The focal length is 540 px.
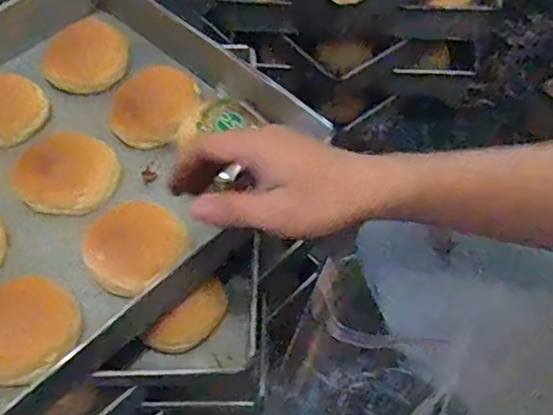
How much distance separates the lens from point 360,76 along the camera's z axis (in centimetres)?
94.5

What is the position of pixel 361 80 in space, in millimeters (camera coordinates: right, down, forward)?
(142, -213, 950)

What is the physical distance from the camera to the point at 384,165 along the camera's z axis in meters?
0.366

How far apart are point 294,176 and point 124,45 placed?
42.2cm

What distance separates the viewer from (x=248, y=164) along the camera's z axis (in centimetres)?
36.7

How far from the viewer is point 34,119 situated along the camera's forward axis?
62.2 cm

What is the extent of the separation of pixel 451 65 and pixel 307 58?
23.3cm

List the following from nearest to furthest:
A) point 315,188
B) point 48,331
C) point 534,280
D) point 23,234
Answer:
point 315,188, point 534,280, point 48,331, point 23,234

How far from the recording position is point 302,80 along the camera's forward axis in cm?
96.0

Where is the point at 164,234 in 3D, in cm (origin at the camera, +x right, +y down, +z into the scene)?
(-10.6, 2.6, 50.9)

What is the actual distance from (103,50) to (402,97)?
511mm

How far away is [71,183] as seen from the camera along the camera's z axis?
569mm

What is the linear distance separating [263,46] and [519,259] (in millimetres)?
631

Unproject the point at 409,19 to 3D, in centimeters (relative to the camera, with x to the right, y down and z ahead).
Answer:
(20.3, -28.7, 87.5)

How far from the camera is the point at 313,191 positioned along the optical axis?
0.357 metres

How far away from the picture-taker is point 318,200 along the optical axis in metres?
0.355

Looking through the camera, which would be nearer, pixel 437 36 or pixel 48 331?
pixel 48 331

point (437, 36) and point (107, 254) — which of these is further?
point (437, 36)

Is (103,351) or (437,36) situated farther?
(437,36)

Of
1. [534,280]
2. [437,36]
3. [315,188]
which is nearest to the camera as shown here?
[315,188]

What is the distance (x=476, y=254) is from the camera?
440mm

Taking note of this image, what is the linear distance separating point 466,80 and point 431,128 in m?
0.096

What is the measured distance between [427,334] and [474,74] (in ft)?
1.963
